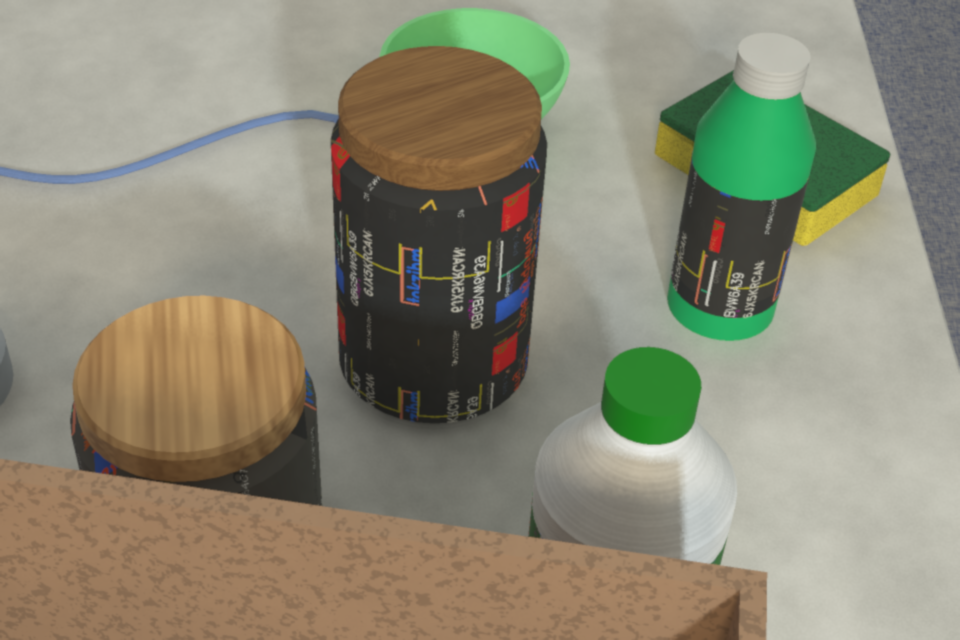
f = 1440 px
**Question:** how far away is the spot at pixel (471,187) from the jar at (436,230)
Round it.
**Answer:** ~0.02 m

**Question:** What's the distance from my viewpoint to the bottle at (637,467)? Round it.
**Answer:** ~0.45 m

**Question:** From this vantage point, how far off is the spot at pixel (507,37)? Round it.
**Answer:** ~0.81 m

